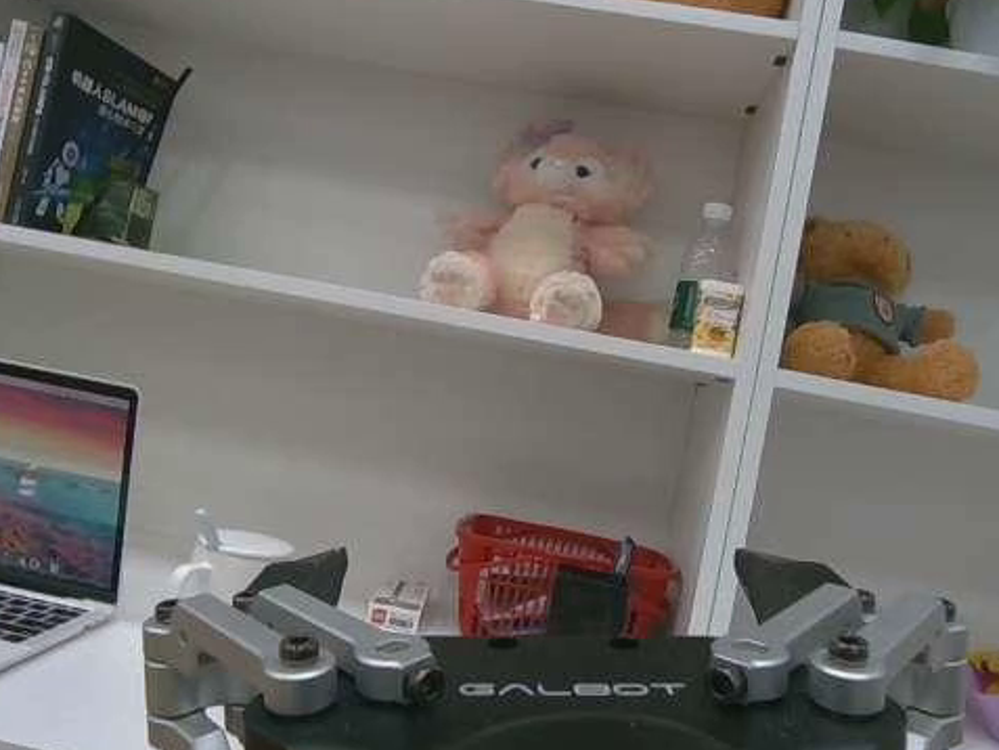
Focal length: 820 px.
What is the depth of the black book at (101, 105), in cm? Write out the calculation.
Actual size ~ 22.1 cm
Edge pixels: (79, 218), (115, 41)
Size in the image = sqrt((115 - 79)**2 + (218 - 41)**2) = 181 px
Distance = focal length * actual size / size in the image = 820 * 22.1 / 181 = 100.1 cm
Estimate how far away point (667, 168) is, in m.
1.06
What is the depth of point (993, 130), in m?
0.93
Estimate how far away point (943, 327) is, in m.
0.94
